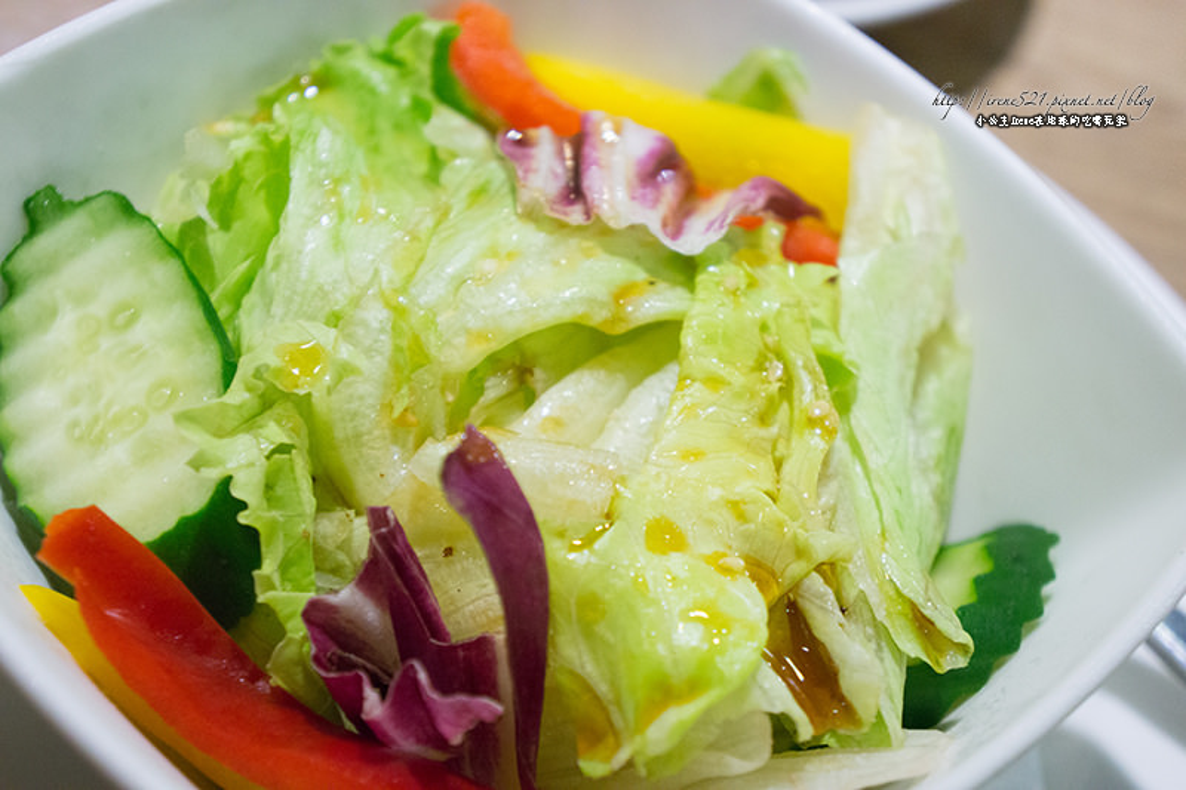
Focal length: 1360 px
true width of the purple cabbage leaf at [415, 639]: 3.8 cm.
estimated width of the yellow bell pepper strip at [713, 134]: 1.4 cm.
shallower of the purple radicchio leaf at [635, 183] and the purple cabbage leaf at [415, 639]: The purple cabbage leaf.
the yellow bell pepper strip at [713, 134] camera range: 23.8 cm.
